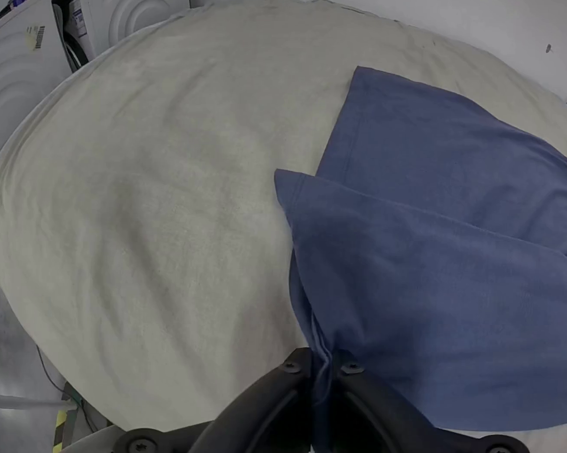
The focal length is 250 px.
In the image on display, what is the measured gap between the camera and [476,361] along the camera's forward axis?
0.358 feet

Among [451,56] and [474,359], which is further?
[451,56]

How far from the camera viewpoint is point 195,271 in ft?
0.427

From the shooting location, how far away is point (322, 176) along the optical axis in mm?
166

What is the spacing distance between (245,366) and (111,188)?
0.165 meters

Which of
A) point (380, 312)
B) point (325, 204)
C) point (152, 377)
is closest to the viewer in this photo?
point (152, 377)

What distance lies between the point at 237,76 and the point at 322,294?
250mm

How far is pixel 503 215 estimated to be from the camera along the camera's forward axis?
157 mm

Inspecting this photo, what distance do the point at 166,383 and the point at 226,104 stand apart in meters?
0.223

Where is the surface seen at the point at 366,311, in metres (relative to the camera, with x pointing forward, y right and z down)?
(0.134, 0.048, 0.051)

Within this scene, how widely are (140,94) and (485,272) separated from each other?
15.65 inches

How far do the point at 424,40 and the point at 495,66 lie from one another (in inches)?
10.06

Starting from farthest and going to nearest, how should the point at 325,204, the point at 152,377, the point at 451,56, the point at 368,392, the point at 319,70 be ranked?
1. the point at 451,56
2. the point at 319,70
3. the point at 325,204
4. the point at 152,377
5. the point at 368,392

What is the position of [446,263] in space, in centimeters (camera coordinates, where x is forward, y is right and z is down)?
(14.0, 10.9, 2.4)

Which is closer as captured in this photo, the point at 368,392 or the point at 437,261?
the point at 368,392

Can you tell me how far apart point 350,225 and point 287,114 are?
4.54 inches

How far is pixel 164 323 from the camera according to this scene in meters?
0.116

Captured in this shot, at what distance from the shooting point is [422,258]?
0.143 meters

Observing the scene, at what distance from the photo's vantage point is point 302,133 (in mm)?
185

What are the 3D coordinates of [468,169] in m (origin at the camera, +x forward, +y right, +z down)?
(0.185, 0.173, -0.058)

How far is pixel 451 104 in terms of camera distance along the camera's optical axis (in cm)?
23.8

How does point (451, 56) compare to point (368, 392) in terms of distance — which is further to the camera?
point (451, 56)

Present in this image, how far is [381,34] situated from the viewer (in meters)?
0.388
